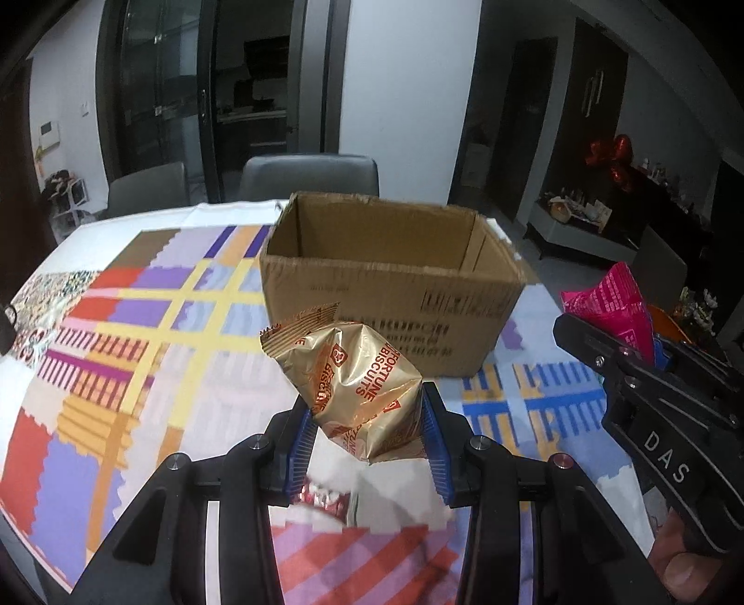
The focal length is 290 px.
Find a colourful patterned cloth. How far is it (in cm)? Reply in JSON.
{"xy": [139, 335], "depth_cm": 32.4}
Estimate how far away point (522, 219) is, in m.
2.345
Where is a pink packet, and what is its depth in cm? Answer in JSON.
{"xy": [609, 306], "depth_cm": 8.8}
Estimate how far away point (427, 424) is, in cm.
9.2
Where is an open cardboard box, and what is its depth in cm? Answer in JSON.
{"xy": [390, 289], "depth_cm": 22.8}
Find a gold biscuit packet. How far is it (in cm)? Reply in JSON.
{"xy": [353, 377], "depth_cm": 9.1}
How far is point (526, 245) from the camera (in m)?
2.219
